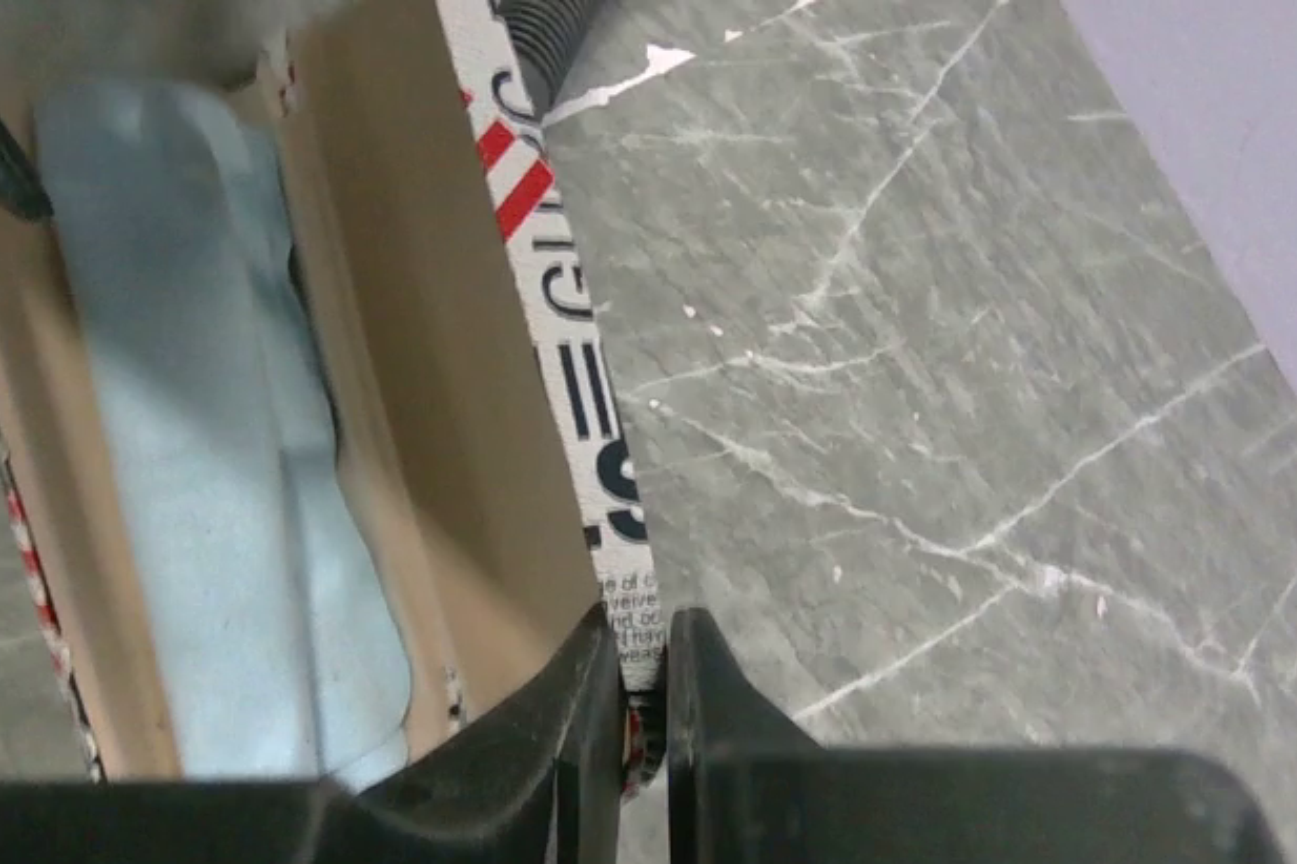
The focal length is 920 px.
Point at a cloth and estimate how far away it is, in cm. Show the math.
Pixel: (202, 421)
Edges: (113, 462), (330, 410)
Span in the image = sqrt((330 - 113)^2 + (462 - 410)^2) = 223 px
True span: about 3.7 cm
Depth = focal length * true span / span in the image = 920 * 3.7 / 223 = 15.3 cm
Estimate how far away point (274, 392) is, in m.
0.167
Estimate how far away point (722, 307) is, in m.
0.289
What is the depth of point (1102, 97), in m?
0.476
